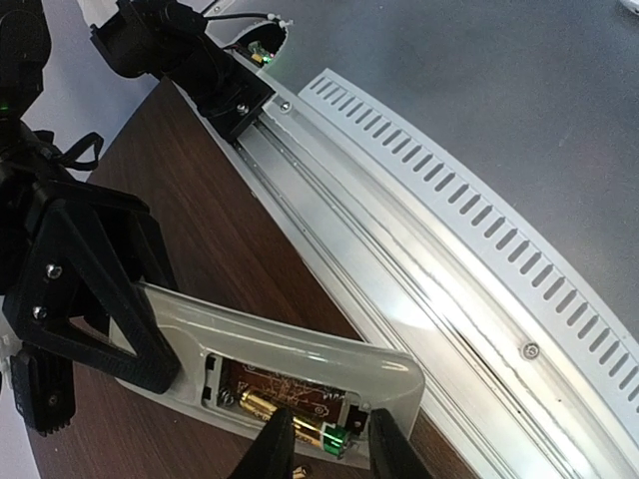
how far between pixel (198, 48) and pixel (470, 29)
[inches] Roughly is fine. 10 inches
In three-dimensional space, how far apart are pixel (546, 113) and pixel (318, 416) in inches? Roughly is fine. 9 inches
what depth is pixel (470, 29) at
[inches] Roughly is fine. 9 inches
